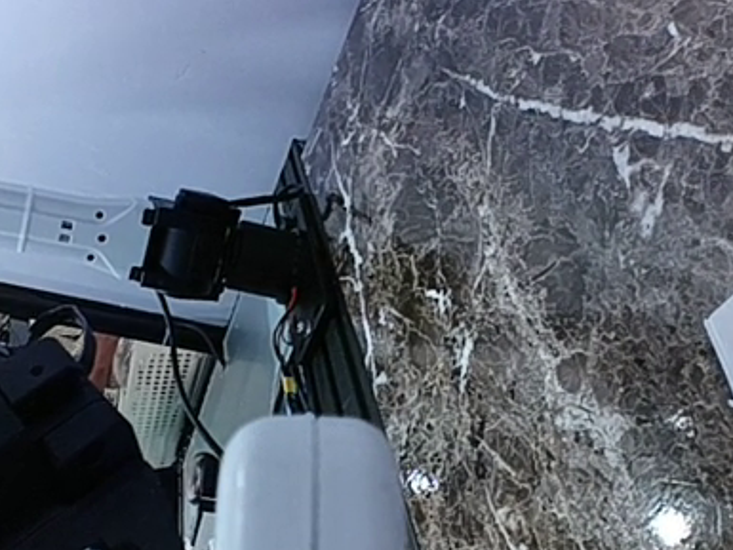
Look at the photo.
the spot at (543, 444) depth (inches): 9.6
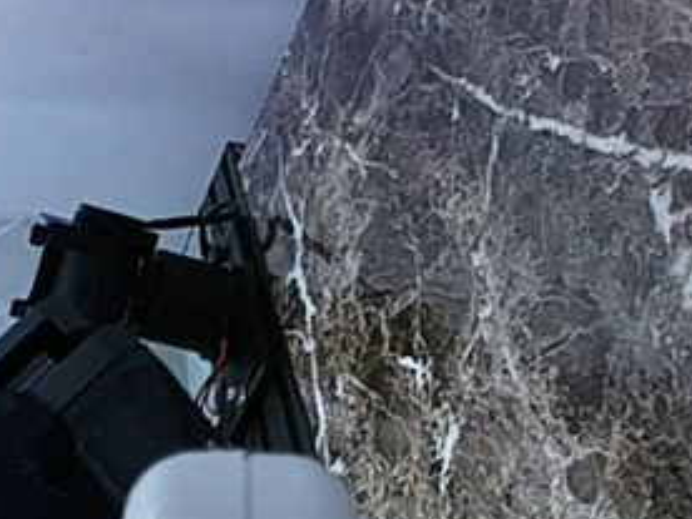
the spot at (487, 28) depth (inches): 14.9
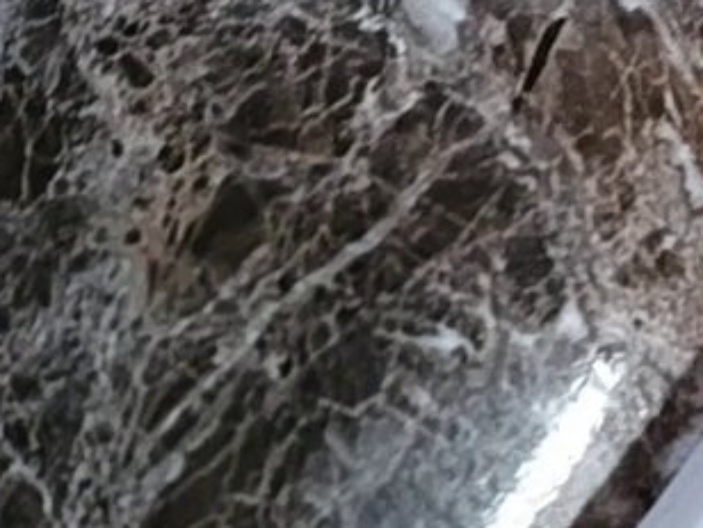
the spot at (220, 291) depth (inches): 4.1
